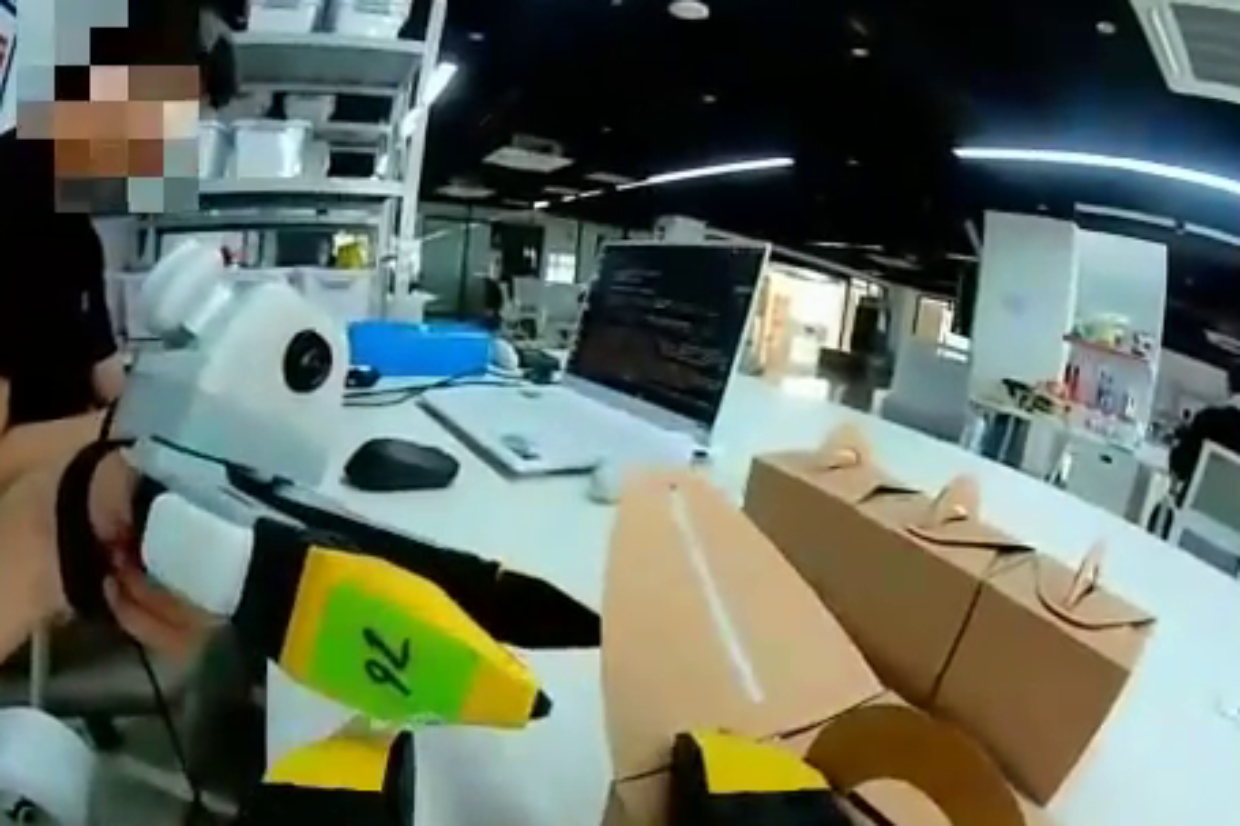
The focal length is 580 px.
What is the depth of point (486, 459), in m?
0.58
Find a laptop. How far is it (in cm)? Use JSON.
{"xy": [639, 393], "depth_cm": 75.1}
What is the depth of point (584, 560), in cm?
39.1
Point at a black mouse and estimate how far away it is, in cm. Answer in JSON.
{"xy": [385, 464], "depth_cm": 47.3}
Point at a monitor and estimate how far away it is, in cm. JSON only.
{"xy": [671, 306], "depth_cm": 71.9}
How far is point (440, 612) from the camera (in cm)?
11.2
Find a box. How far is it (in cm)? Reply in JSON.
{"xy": [718, 639], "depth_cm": 13.1}
